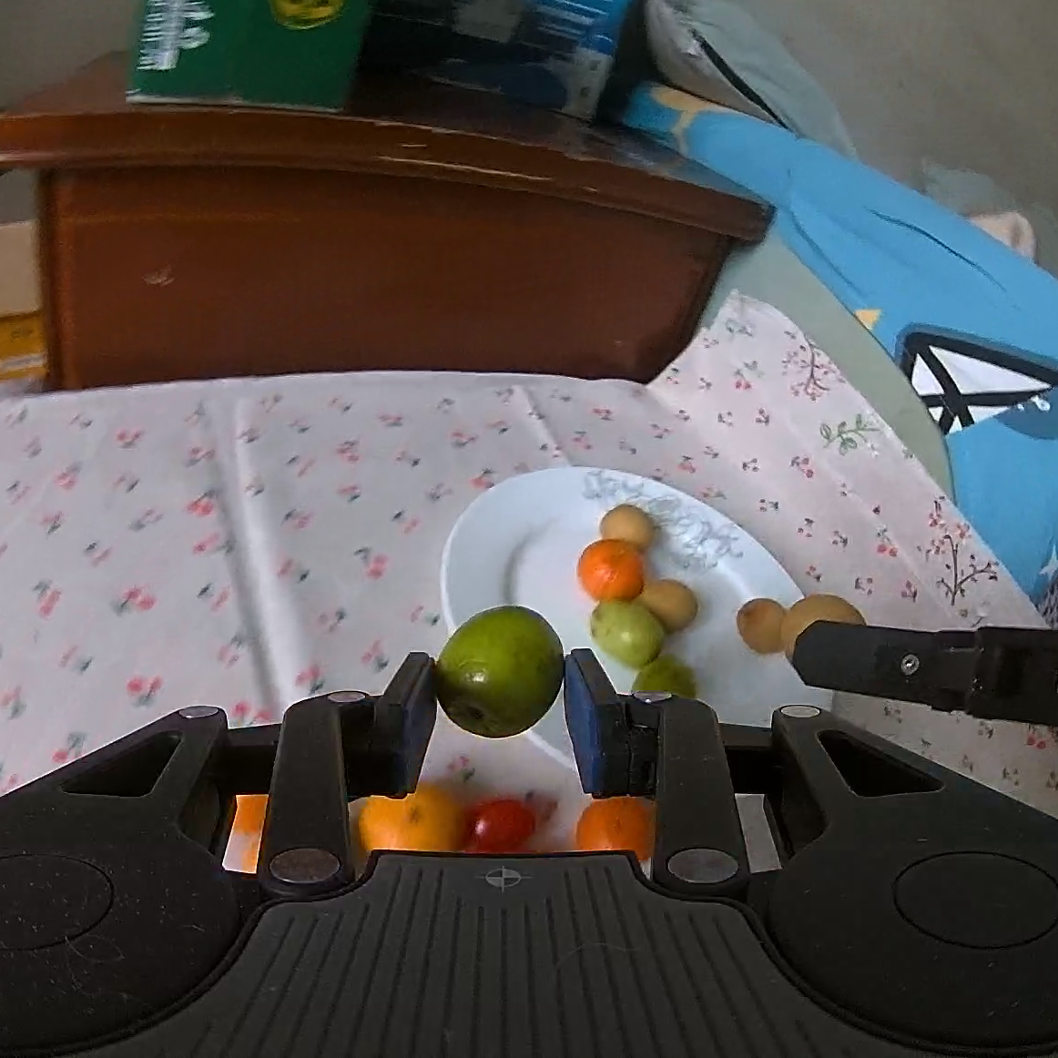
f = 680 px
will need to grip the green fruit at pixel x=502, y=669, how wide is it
0.030 m

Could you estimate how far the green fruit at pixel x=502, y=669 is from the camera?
0.140 m

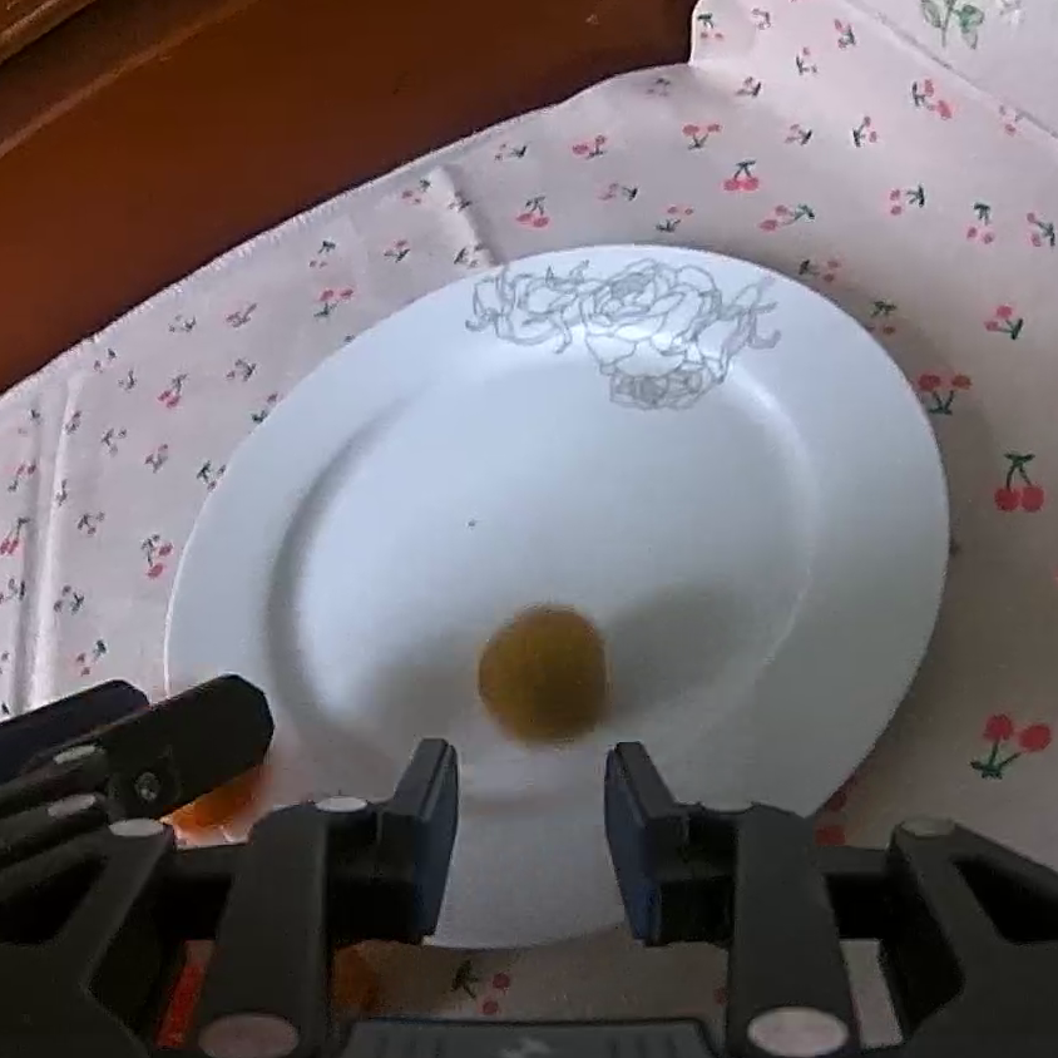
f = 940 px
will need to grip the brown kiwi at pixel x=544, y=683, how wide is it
0.029 m

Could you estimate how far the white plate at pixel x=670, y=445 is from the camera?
0.236 m

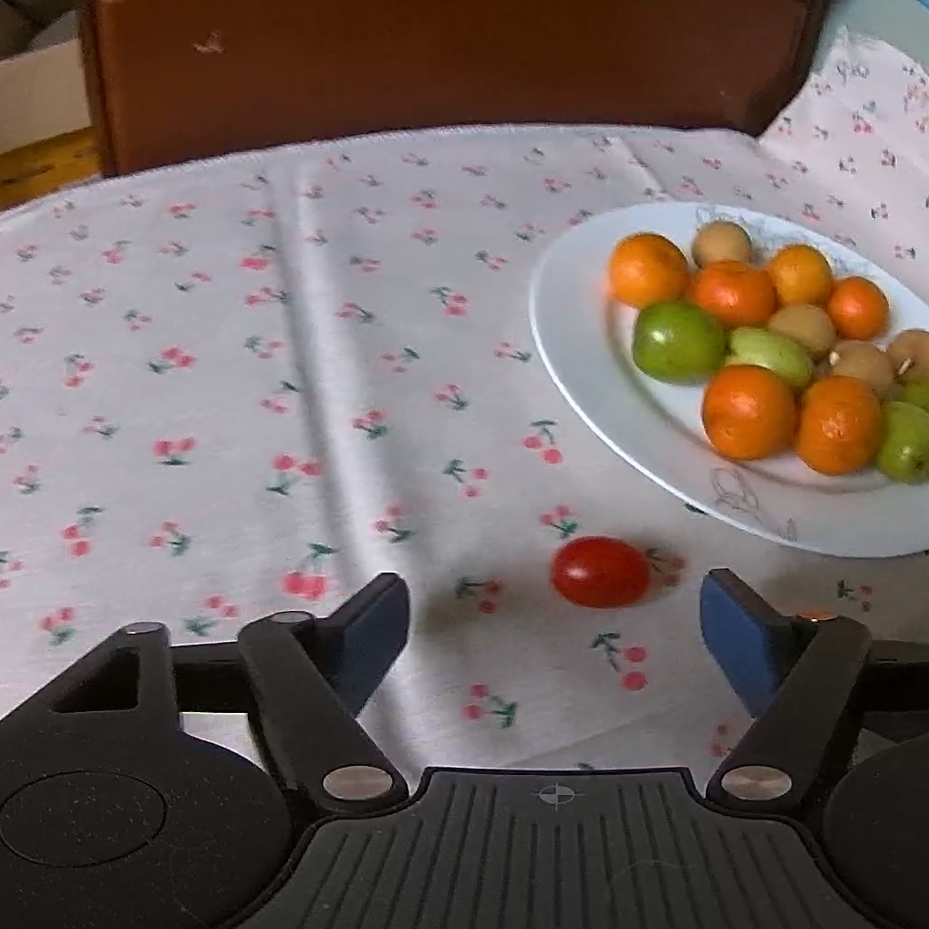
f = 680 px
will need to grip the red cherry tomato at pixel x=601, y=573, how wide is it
0.026 m

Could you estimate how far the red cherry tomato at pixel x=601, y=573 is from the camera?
0.171 m

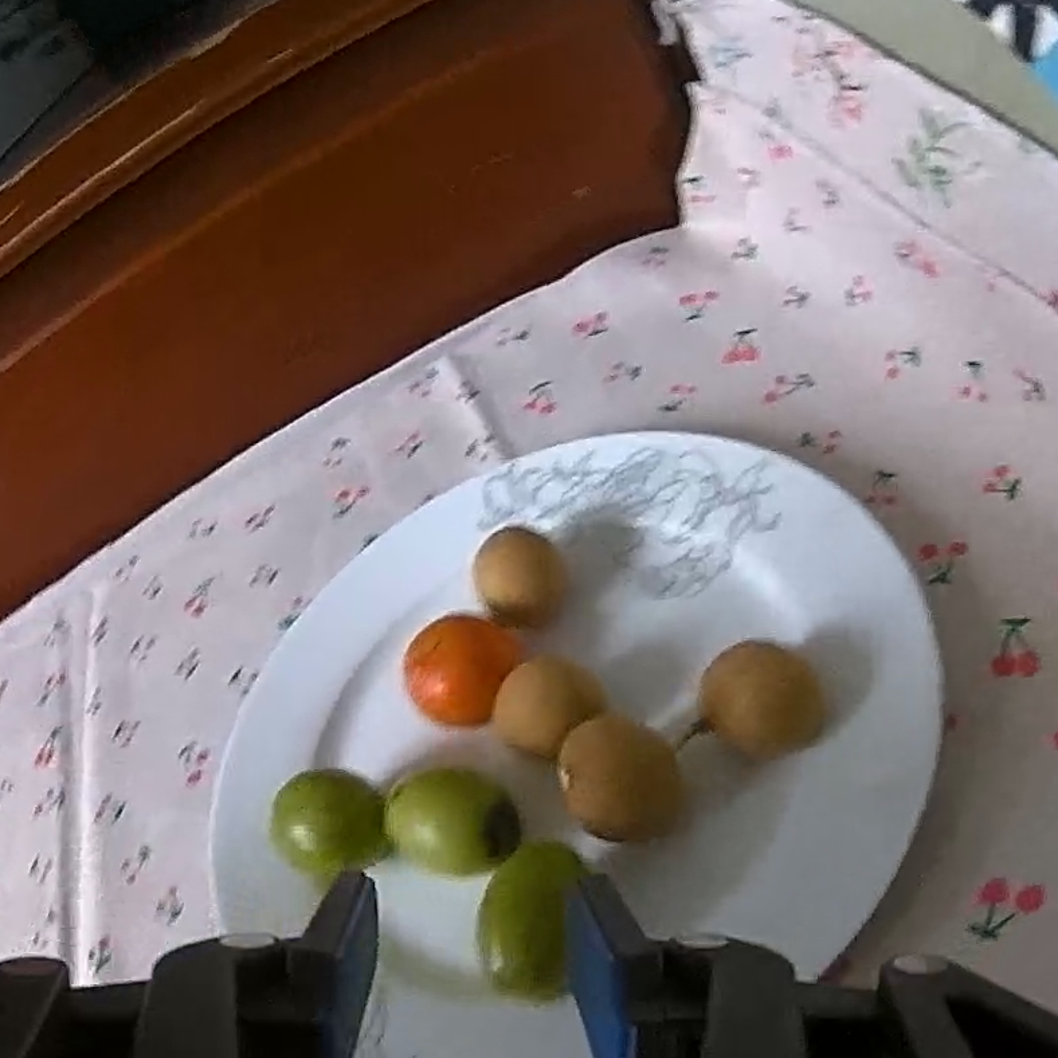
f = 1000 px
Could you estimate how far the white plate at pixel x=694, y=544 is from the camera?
0.274 m

